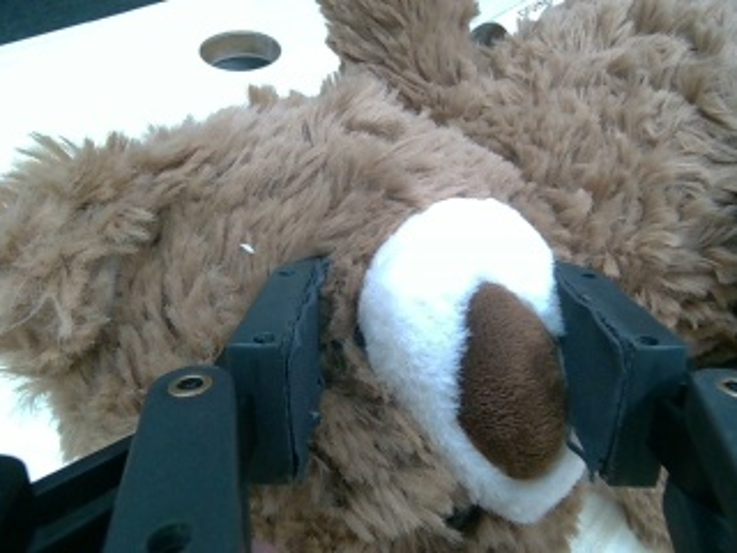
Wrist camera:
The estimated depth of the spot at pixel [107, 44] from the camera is 12.4 in.
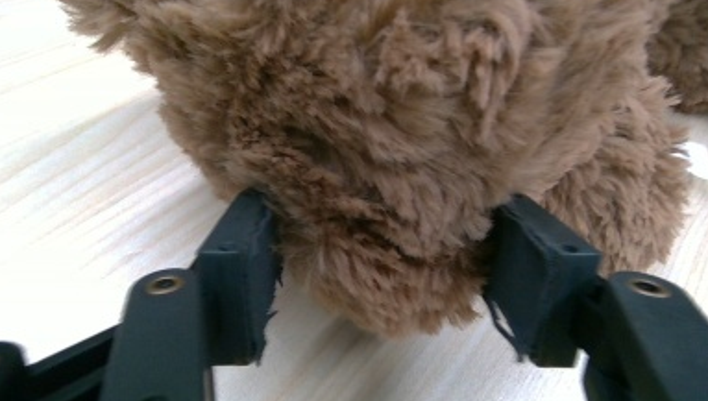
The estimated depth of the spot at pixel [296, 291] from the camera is 5.4 in.
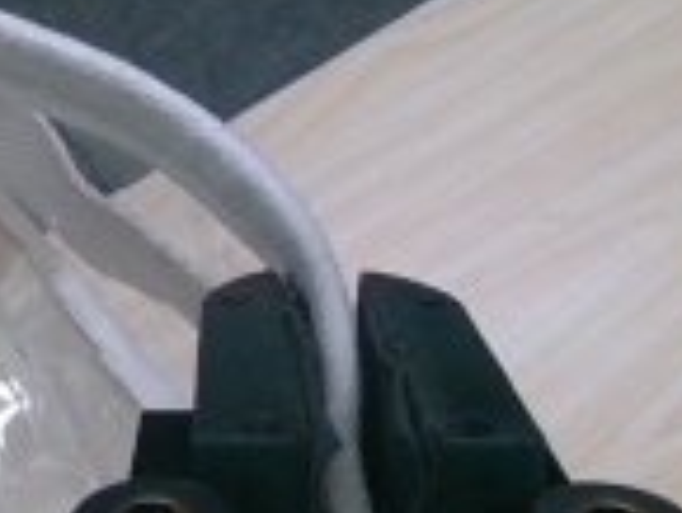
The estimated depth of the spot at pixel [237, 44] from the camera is 48.9 in.
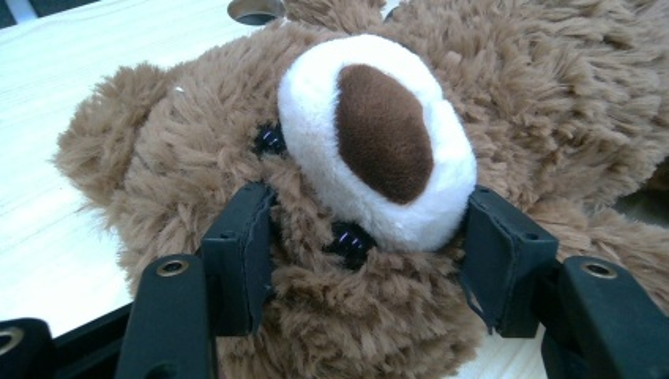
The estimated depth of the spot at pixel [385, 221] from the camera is 3.7 in.
